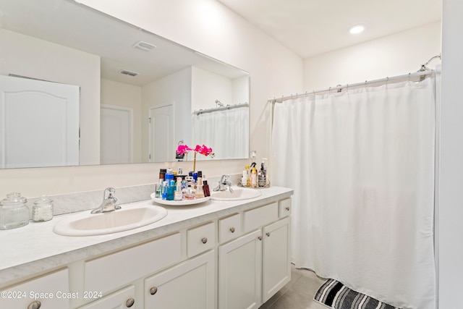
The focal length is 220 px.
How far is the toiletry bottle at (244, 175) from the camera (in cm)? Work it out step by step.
Opposite edges: (246, 165), (244, 186)
Real span ≈ 19.5 cm
Apparent span = √((246 − 244)² + (186 − 165)²) = 21 px
Depth = focal length × real span / apparent span = 220 × 19.5 / 21 = 204.3 cm
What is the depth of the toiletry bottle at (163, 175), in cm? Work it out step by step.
Opposite edges: (163, 168), (161, 183)
Real span ≈ 10.0 cm
Apparent span = √((163 − 161)² + (183 − 168)²) = 15 px
Depth = focal length × real span / apparent span = 220 × 10.0 / 15 = 146.7 cm
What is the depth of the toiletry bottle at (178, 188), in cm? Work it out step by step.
Opposite edges: (178, 177), (178, 200)
Real span ≈ 14.2 cm
Apparent span = 200 − 177 = 23 px
Depth = focal length × real span / apparent span = 220 × 14.2 / 23 = 135.8 cm
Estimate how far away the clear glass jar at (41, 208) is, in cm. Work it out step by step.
Opposite edges: (42, 196), (42, 221)
Real span ≈ 12.0 cm
Apparent span = 221 − 196 = 25 px
Depth = focal length × real span / apparent span = 220 × 12.0 / 25 = 105.6 cm
